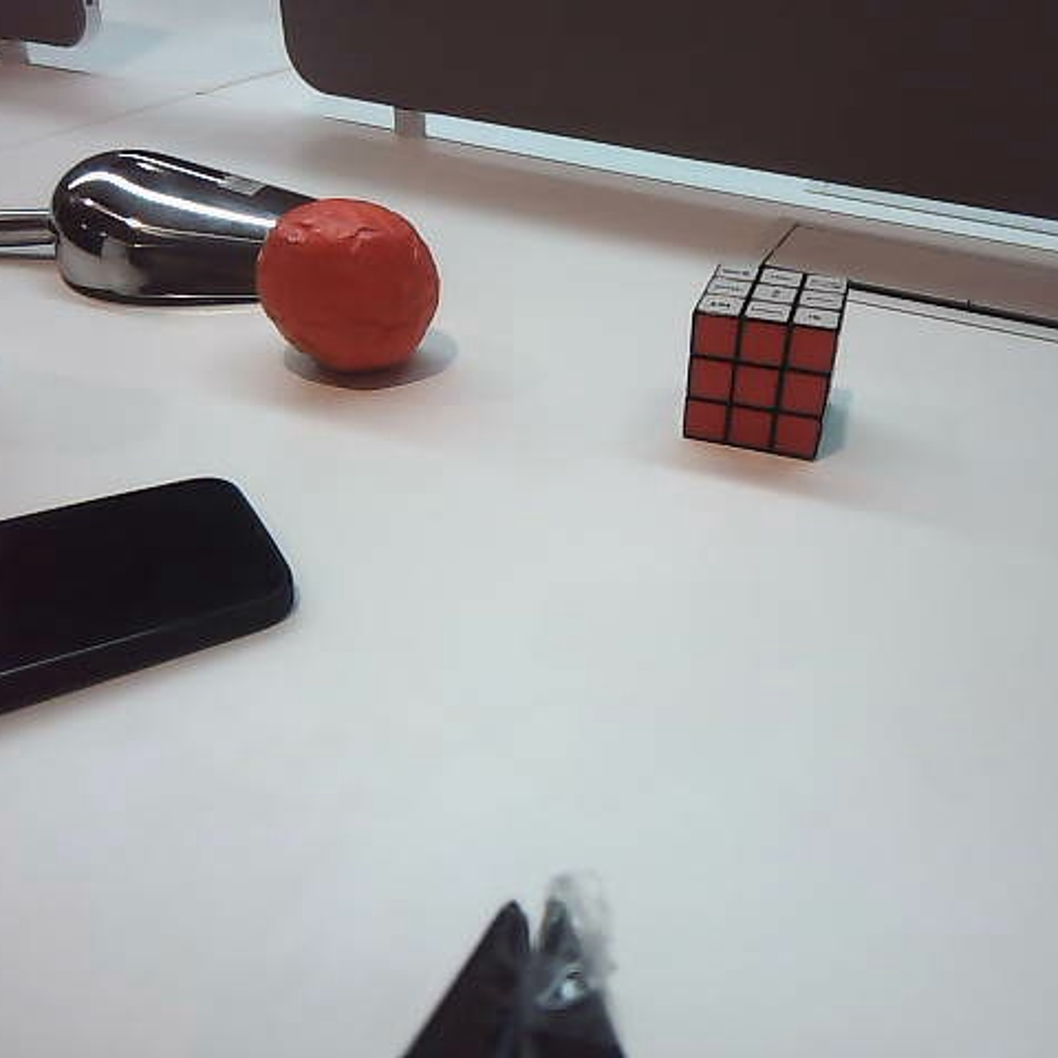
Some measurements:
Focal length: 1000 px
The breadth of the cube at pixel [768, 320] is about 2 inches.
